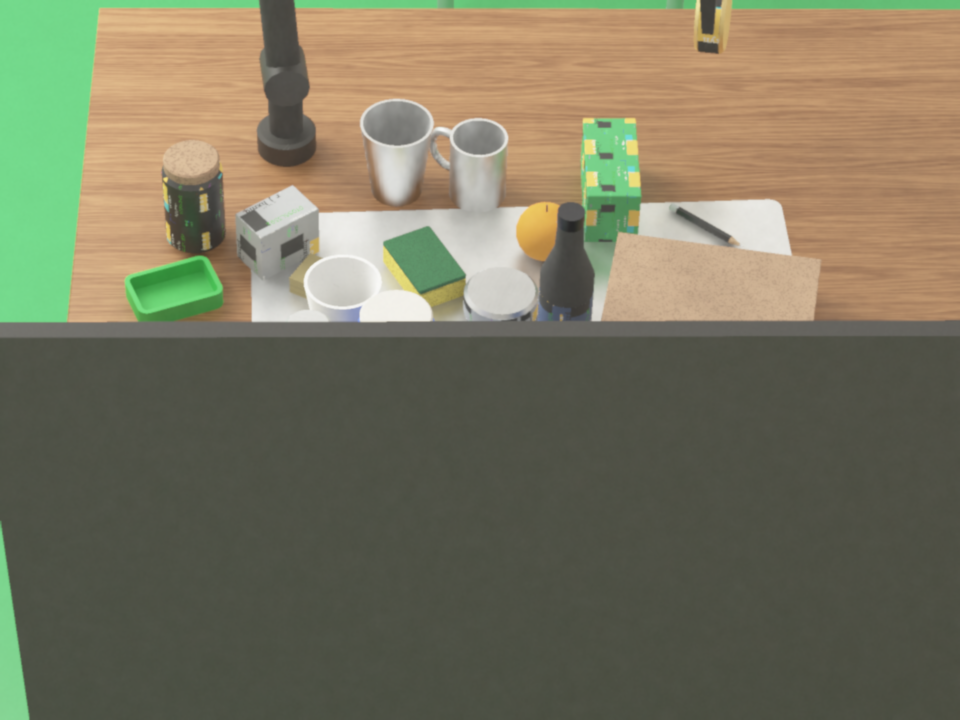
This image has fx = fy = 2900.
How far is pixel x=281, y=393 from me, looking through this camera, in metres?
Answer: 2.68 meters.
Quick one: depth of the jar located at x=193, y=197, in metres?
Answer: 3.31 meters.
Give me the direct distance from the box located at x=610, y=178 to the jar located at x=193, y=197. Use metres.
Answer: 0.48 meters.
